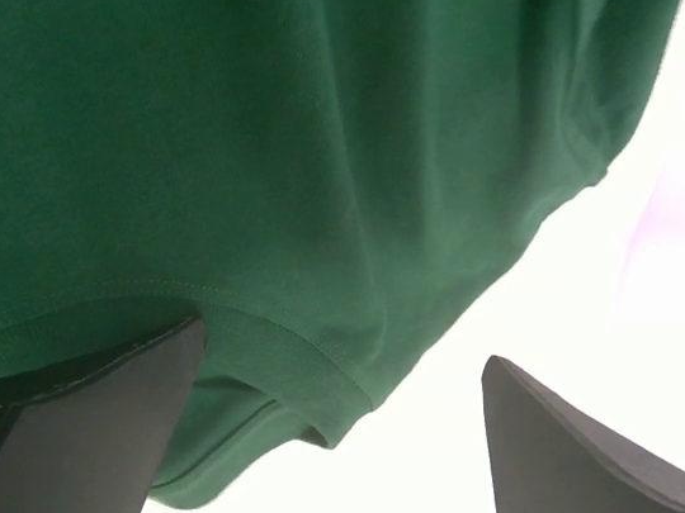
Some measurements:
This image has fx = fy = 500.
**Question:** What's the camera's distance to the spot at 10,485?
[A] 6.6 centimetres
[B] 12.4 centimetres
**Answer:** A

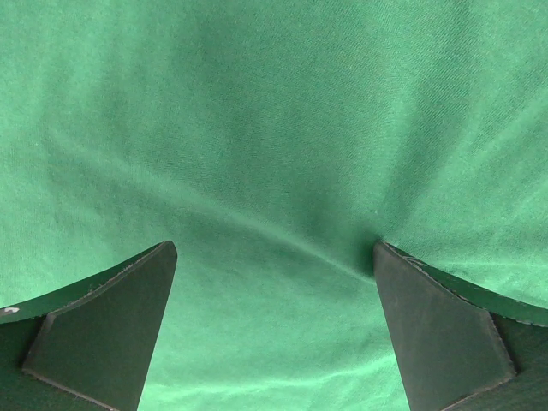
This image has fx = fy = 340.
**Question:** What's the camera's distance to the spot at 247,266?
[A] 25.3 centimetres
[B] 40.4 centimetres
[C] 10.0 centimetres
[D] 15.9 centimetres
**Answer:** D

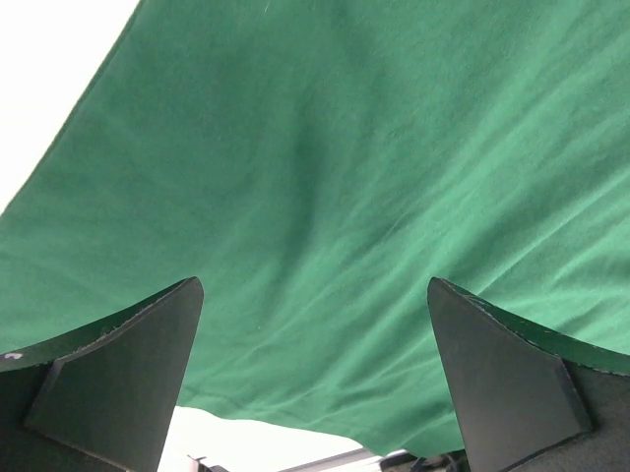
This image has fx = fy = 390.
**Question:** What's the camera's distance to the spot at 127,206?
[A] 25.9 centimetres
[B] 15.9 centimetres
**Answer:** B

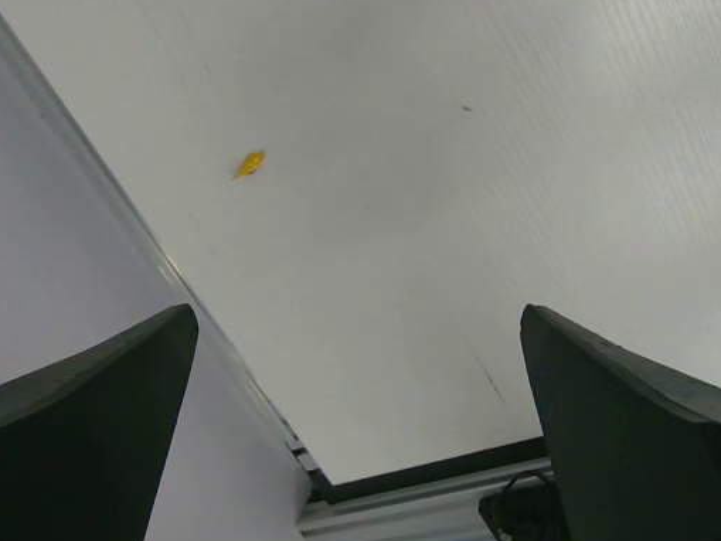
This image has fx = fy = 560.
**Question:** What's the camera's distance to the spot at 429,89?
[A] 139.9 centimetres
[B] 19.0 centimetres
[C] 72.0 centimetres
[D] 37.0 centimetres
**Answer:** D

